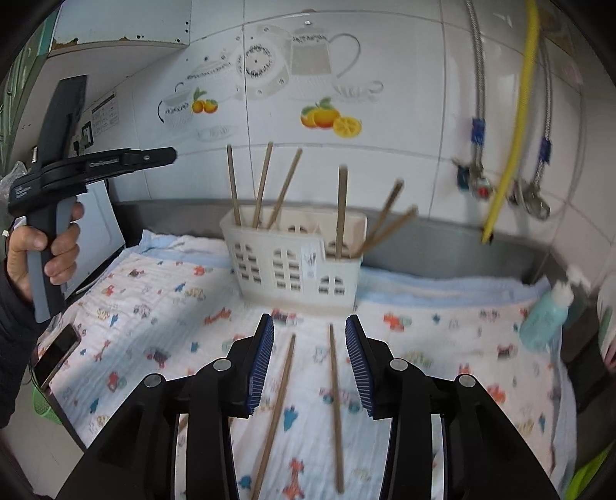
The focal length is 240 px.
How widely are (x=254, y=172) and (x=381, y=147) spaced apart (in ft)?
0.770

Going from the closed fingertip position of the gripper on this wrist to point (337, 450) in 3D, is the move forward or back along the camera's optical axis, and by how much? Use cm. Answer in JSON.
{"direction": "forward", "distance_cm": 6.6}

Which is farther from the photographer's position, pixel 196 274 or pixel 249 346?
pixel 196 274

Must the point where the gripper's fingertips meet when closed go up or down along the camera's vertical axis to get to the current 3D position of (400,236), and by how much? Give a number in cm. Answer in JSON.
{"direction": "up", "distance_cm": 8.0}

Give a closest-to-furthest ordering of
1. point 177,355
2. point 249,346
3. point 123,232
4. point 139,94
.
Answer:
point 249,346
point 177,355
point 139,94
point 123,232

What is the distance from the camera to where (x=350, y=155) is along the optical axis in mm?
359

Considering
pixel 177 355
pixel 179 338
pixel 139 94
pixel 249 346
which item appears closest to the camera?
pixel 249 346

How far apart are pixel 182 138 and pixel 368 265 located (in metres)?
0.468

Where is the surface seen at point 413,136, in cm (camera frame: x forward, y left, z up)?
(30.9, -16.7, 19.7)

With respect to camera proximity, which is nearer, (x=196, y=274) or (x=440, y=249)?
(x=440, y=249)

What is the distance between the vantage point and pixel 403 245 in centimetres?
39.6

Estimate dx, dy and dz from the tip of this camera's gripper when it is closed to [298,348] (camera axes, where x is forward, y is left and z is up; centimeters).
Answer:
(18.2, 1.3, -8.3)

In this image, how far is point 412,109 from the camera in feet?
0.931

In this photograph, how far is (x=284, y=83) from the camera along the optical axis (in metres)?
0.306

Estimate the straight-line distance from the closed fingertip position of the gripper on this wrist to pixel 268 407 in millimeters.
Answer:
181

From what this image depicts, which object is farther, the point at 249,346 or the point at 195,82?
the point at 195,82

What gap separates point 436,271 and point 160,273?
56.8 centimetres

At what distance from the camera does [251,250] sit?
1.028 ft

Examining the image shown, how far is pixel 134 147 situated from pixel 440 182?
0.696 meters

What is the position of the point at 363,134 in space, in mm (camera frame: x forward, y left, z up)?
(331, -89, 203)

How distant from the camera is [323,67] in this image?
0.277m

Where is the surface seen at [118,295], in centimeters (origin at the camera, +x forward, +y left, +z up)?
(38.9, 40.9, -7.2)

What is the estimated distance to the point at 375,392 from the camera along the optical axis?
0.069 m

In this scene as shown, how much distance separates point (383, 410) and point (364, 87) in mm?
390

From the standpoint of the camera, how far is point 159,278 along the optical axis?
0.433m

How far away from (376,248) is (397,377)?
361mm

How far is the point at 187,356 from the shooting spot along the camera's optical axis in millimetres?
293
